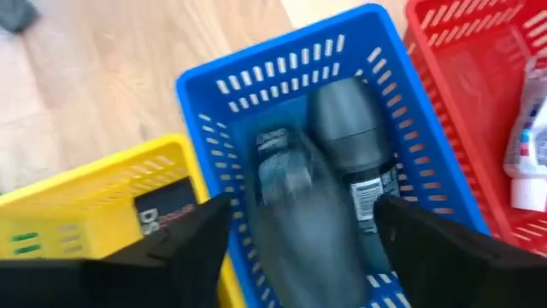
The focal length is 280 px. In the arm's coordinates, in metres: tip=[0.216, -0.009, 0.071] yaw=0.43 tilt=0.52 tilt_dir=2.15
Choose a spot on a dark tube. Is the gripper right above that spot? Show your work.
Dark tube: pixel (299, 215)
Going straight down, the gripper lands at: (302, 202)
Error right in the picture ≈ -0.002 m
Error up in the picture ≈ -0.006 m
Picture right, in the arm's axes = (cos(yaw), sin(yaw)) = (cos(0.43), sin(0.43)) = (0.909, 0.417)
Picture up, in the arm's axes = (-sin(yaw), cos(yaw)) = (-0.417, 0.909)
Move = error right × picture right + error up × picture up = -0.002 × (0.909, 0.417) + (-0.006) × (-0.417, 0.909) = (0.001, -0.006) m
Target = tip + move = (0.216, -0.009) + (0.001, -0.006) = (0.217, -0.015) m
Distance to move = √(0.001² + (-0.006)²) = 0.006 m
Lined up (within 0.02 m)? 0.006 < 0.02, so yes
